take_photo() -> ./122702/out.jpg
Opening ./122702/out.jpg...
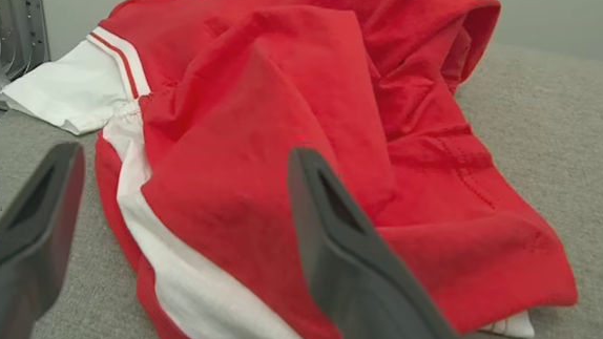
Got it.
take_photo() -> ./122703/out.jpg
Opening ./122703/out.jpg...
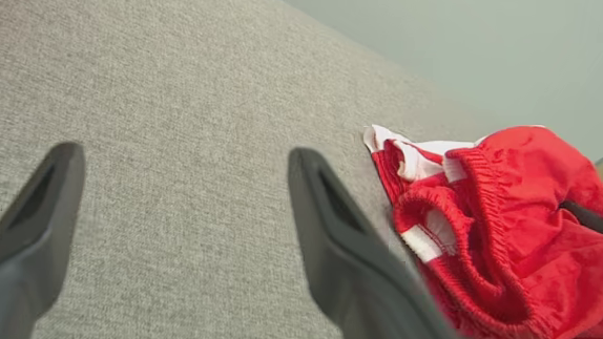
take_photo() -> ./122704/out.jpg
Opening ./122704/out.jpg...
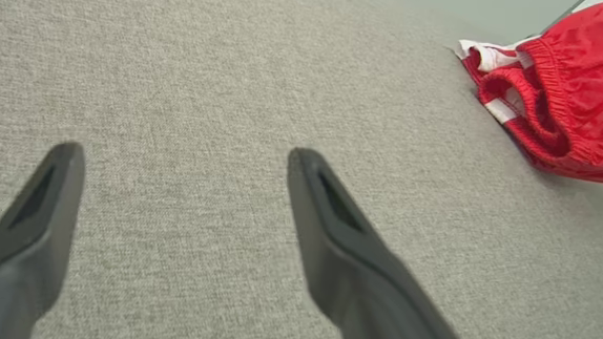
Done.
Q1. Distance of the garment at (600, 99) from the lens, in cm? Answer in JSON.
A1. {"value_cm": 40.3}

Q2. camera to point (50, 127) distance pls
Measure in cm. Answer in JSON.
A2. {"value_cm": 17.4}

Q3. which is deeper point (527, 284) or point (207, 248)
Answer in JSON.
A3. {"value": "point (527, 284)"}

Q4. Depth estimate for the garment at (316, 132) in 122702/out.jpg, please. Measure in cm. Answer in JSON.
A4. {"value_cm": 19.3}

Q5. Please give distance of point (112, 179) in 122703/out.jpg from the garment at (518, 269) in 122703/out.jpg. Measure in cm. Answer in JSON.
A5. {"value_cm": 23.3}

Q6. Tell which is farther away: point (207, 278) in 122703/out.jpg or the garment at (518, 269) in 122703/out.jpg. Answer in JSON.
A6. {"value": "garment at (518, 269) in 122703/out.jpg"}

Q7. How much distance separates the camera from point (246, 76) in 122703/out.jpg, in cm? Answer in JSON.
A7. {"value_cm": 30.8}

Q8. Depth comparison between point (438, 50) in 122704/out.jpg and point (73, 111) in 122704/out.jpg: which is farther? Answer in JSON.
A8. {"value": "point (438, 50) in 122704/out.jpg"}

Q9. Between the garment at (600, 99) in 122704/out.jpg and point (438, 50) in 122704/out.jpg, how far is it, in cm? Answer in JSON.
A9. {"value_cm": 11.4}

